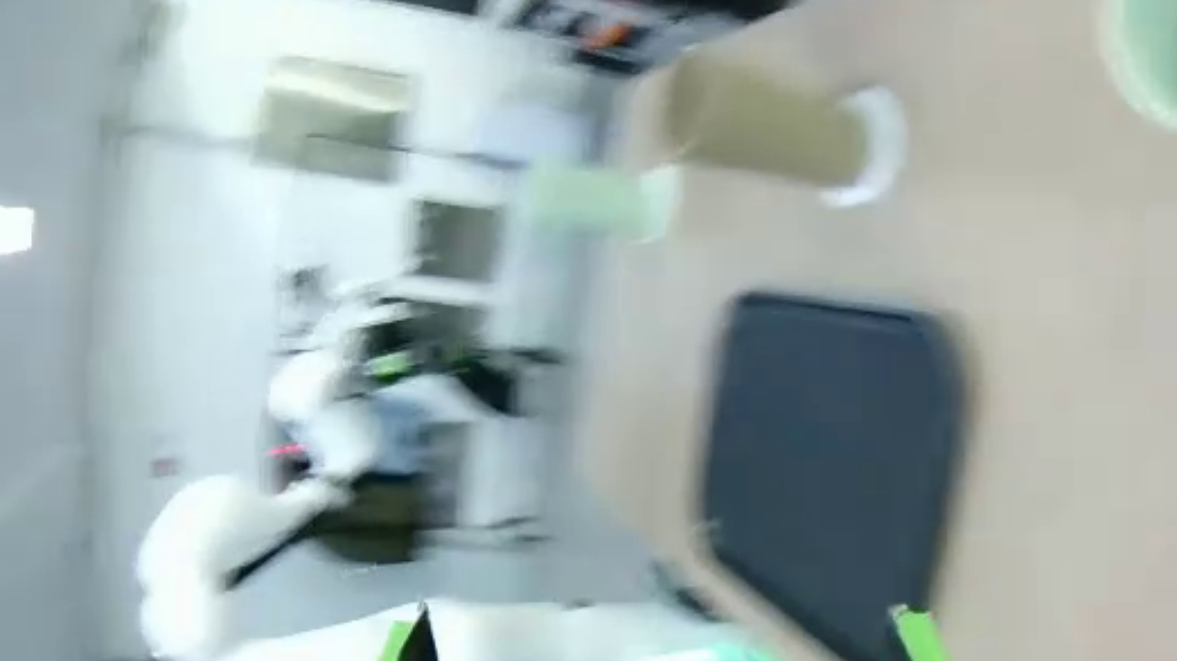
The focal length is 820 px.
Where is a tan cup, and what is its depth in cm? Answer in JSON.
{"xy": [727, 116], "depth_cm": 53.0}
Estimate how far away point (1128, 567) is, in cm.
36.8
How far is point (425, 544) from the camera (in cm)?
427.3
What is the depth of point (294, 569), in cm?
402.7
